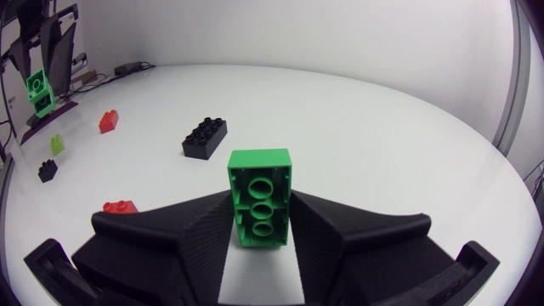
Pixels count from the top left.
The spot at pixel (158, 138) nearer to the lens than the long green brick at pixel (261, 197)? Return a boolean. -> False
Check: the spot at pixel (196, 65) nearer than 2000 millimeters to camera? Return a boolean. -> True
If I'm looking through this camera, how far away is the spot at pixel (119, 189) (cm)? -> Roughly 16.2 centimeters
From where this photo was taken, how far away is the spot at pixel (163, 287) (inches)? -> Roughly 1.0 inches
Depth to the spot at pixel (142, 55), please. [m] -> Roughly 0.976 meters
